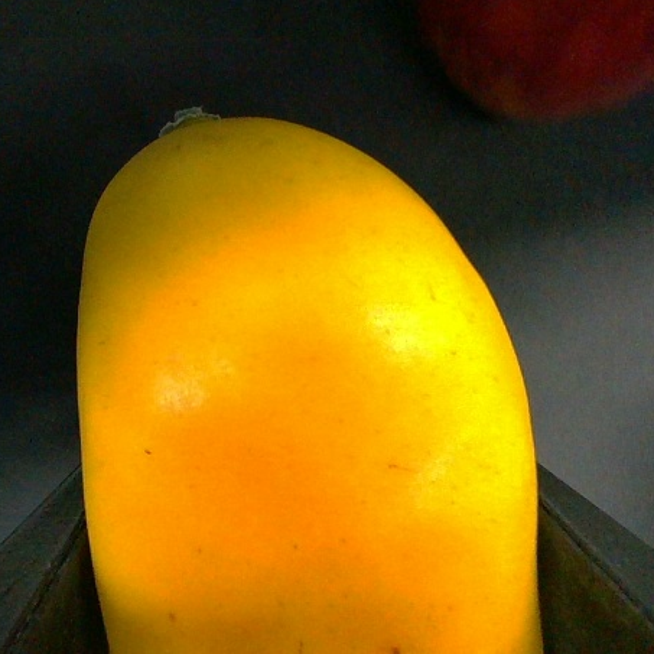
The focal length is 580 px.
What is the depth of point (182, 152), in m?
0.075
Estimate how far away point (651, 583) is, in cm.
6.4
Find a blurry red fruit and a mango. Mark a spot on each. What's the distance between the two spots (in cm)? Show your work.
Blurry red fruit: at (565, 26), depth ≈ 11.8 cm
Mango: at (305, 410), depth ≈ 6.4 cm
Difference in the image plane ≈ 9.2 cm
Depth difference = 11.8 - 6.4 = 5.4 cm
Distance = √(difference in the image plane² + depth difference²) = √(9.2² + 5.4²) = 10.7 cm
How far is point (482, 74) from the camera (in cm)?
14.3
